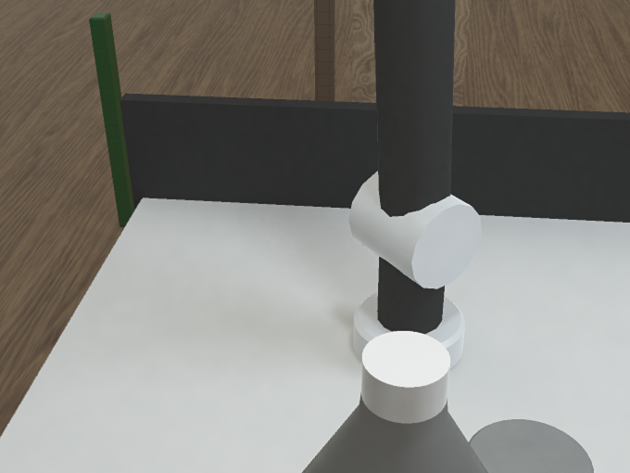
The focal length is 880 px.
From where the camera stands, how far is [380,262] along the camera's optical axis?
2.446 ft

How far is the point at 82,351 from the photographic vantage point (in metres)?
0.800

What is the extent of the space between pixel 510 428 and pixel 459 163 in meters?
0.470

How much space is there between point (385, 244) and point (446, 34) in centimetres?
17.5

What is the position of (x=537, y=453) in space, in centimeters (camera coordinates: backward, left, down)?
(-53.2, -13.4, 13.0)

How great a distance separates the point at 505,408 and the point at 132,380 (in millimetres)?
318

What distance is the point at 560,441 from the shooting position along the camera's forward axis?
0.539 meters

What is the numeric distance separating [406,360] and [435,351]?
1.1 centimetres

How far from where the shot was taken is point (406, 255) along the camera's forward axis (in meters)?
0.692

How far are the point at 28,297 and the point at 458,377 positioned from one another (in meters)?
1.595

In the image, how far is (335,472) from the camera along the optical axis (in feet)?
1.035

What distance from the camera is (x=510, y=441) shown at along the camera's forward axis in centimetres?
54.1

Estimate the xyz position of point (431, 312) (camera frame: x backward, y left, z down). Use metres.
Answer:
(-0.751, -0.099, 0.064)

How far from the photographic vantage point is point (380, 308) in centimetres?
76.7

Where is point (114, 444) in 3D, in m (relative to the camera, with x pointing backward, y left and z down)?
(-0.700, 0.159, 0.165)

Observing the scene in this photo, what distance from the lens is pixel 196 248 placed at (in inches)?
37.37

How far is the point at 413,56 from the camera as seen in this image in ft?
2.043
